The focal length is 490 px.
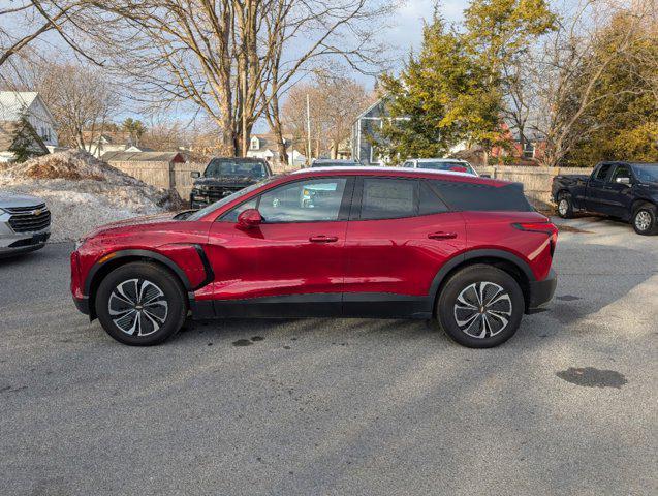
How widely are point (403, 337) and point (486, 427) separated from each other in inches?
66.4

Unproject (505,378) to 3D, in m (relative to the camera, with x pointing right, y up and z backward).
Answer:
(1.44, -1.06, -3.98)

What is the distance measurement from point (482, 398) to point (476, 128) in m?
17.3

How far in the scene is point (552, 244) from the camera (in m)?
4.59

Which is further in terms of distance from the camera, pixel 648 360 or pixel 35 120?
pixel 35 120

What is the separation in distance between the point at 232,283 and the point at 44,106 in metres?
44.7

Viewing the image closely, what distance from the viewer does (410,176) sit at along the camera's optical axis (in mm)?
4621

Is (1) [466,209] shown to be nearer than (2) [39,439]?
No

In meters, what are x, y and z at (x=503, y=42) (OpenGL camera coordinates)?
(6.81, 8.00, -19.08)

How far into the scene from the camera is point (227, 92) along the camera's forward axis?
21.8m

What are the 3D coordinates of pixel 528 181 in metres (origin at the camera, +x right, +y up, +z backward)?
(7.71, 2.58, -18.92)

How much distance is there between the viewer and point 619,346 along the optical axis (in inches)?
186

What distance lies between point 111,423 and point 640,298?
6500 millimetres

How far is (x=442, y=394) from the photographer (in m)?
3.70

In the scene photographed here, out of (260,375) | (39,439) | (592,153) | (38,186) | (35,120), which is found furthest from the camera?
(35,120)

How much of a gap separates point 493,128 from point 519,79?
241 cm

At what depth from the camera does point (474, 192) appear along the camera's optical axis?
4.62m

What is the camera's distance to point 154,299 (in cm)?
446

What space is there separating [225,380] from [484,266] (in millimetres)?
2515

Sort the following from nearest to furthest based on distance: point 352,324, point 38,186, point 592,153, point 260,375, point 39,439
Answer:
point 39,439 → point 260,375 → point 352,324 → point 38,186 → point 592,153

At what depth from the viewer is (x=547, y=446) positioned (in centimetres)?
302

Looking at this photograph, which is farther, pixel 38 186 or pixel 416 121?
pixel 416 121

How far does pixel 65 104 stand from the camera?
50562 mm
